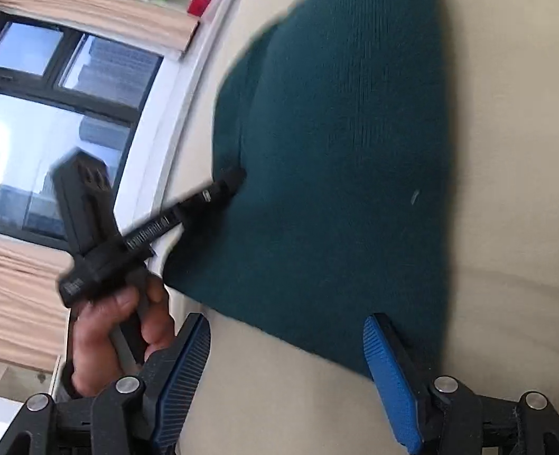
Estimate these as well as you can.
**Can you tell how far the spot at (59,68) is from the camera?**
Roughly 182.7 centimetres

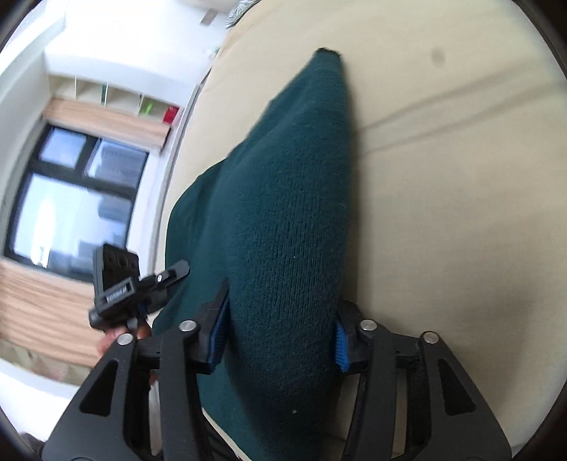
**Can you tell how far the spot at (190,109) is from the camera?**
Roughly 147.9 centimetres

